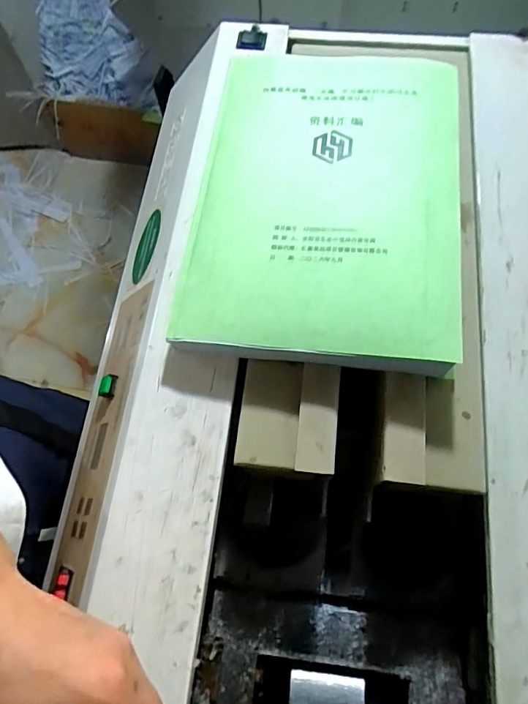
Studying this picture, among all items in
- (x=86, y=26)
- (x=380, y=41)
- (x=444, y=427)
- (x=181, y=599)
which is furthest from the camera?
(x=86, y=26)

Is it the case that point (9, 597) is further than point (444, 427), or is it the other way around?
point (444, 427)

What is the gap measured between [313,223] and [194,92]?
348 mm

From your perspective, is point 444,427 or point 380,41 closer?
point 444,427

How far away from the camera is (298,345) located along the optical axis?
0.339 metres

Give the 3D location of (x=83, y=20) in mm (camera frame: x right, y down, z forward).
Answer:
(-554, -1016, 1450)

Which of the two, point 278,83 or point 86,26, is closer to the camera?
point 278,83

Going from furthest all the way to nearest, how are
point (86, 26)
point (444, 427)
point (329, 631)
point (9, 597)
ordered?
1. point (86, 26)
2. point (329, 631)
3. point (444, 427)
4. point (9, 597)

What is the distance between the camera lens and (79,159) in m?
1.632

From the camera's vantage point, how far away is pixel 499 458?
0.344 m

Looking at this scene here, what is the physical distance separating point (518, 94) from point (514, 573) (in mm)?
435

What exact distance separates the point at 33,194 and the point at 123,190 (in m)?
0.330

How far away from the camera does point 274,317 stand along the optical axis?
0.346 meters

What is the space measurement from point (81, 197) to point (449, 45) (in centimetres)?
138.8

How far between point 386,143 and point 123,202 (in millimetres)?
1323

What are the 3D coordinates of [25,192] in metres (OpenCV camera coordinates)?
(-0.823, -0.551, 1.627)

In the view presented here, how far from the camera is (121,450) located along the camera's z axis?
35.6cm

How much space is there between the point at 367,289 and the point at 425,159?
123 millimetres

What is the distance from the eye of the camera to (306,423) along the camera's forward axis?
35.2cm

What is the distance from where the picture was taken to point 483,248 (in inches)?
16.33

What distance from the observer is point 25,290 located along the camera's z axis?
146.5 cm

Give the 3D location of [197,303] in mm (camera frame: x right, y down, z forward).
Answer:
(-52, -38, 366)

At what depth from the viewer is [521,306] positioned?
1.264 ft
